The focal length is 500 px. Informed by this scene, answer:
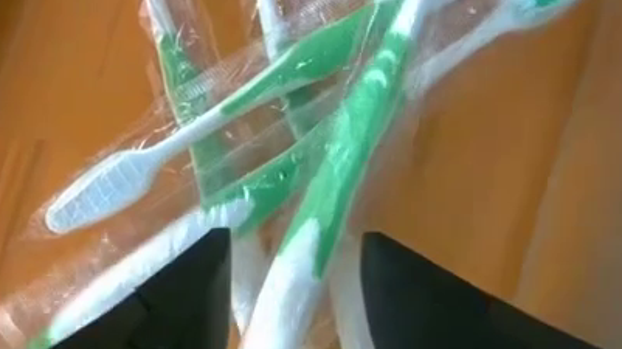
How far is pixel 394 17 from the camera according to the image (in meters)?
0.128

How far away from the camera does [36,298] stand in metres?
0.132

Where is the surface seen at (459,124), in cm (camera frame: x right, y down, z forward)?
(4.1, -1.4, 14.6)

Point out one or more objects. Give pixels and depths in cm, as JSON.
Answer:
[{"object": "green toothbrushes", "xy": [359, 95], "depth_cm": 12.1}]

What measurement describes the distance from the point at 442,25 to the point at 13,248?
13.2 centimetres

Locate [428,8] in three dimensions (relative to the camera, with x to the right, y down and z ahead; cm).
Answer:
(2.9, -4.1, 12.9)

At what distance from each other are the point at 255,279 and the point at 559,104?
0.319 feet

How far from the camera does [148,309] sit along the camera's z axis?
0.223ft

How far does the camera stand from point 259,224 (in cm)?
12.3

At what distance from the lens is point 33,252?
13.3 cm

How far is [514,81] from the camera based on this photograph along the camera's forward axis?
148 mm

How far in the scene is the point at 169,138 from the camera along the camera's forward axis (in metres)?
0.122

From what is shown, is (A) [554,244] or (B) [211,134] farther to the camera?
(A) [554,244]

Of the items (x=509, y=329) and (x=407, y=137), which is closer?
(x=509, y=329)

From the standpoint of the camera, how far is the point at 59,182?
13.6cm

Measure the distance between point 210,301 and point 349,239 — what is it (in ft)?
0.201

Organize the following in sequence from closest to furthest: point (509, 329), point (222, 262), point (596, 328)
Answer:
point (509, 329) → point (222, 262) → point (596, 328)
